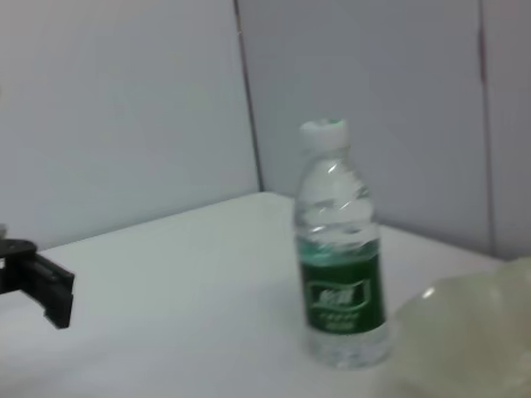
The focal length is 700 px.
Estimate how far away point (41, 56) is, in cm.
85.9
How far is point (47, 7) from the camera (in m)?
0.849
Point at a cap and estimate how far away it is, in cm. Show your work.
Location: (324, 134)
Opposite edges: (303, 137), (347, 132)
Span in pixels = √((347 − 303)² + (137 − 132)²) = 44 px
Actual span ≈ 2.9 cm
Distance = focal length × actual span ÷ span in pixels = 700 × 2.9 ÷ 44 = 46.1 cm
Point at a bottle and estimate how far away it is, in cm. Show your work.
Location: (337, 229)
Opposite edges: (323, 120), (353, 367)
Span in pixels = √((353 − 323)² + (367 − 120)²) = 249 px
Actual span ≈ 17.9 cm
Distance = focal length × actual span ÷ span in pixels = 700 × 17.9 ÷ 249 = 50.3 cm
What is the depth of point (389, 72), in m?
0.740
